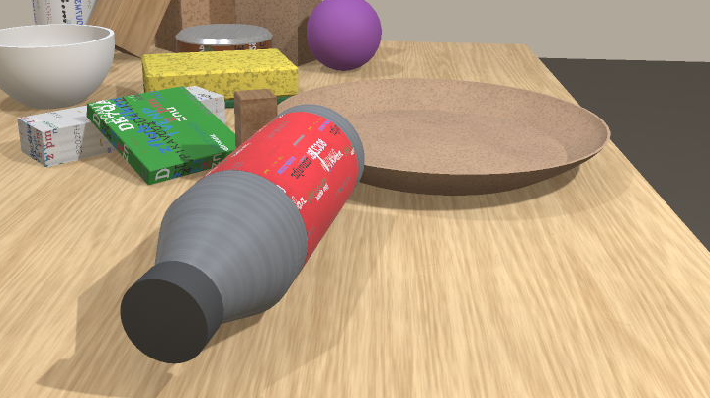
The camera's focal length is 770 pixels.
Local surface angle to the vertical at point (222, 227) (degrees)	60°
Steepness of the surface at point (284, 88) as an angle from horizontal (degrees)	90°
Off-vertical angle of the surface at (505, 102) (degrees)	51°
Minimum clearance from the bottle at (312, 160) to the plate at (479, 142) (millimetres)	5 millimeters
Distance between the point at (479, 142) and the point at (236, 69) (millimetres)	189 millimeters
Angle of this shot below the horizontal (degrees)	22°
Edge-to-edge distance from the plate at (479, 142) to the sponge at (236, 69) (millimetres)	41 millimeters
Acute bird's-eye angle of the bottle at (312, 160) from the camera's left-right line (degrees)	77°
